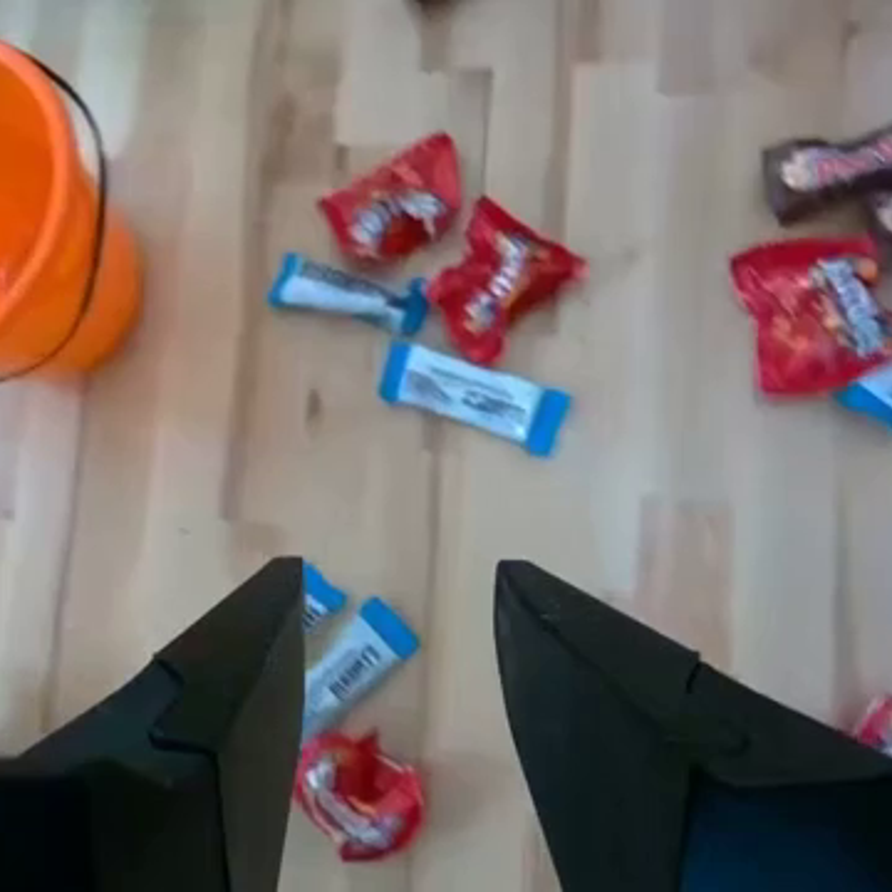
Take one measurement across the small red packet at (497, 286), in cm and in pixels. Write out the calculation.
Real size ≈ 7.0 cm
Opposite edges: (458, 347), (534, 231)
Size in the image = √((534 − 458)² + (347 − 231)²) = 139 px
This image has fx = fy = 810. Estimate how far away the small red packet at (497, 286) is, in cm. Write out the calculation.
Distance from the camera = focal length × real size ÷ size in the image = 810 × 7.0 ÷ 139 = 40.8 cm
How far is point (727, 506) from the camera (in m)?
0.386
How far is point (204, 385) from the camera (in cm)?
46.2
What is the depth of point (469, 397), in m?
0.412
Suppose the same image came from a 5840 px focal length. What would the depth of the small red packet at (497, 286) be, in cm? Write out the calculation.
Distance from the camera = focal length × real size ÷ size in the image = 5840 × 7.0 ÷ 139 = 294.1 cm
